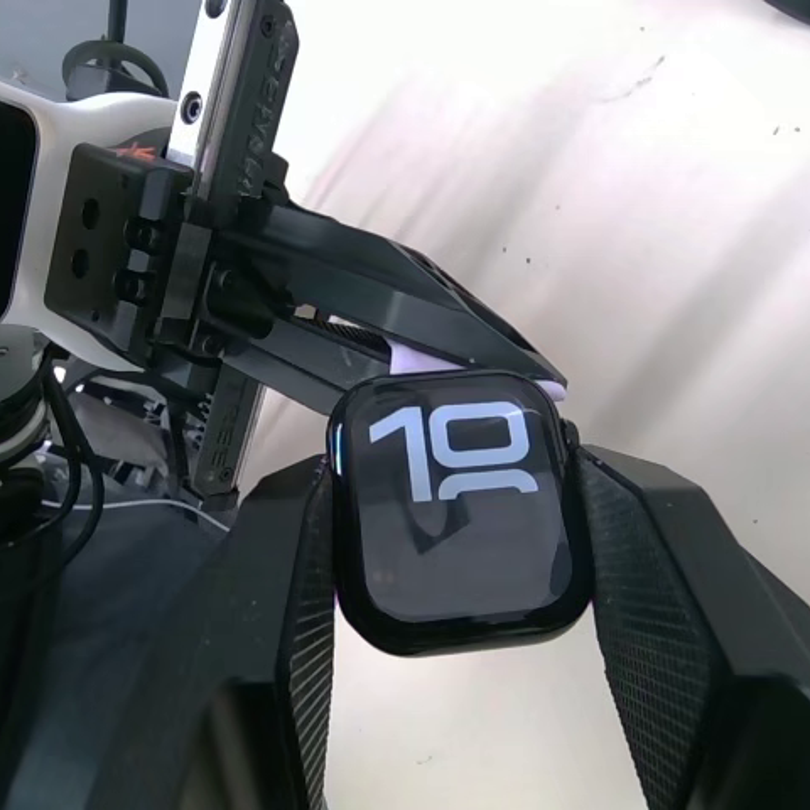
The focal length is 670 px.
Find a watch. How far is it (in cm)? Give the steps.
Pixel: (458, 512)
Endpoints: (450, 373), (468, 649)
Span in the image = √((468 − 450)² + (649 − 373)²) = 277 px
Actual span ≈ 4.0 cm
Distance = focal length × actual span ÷ span in the image = 670 × 4.0 ÷ 277 = 9.7 cm
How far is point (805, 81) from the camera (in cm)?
16.8
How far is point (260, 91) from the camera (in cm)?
12.8
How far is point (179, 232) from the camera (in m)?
0.13
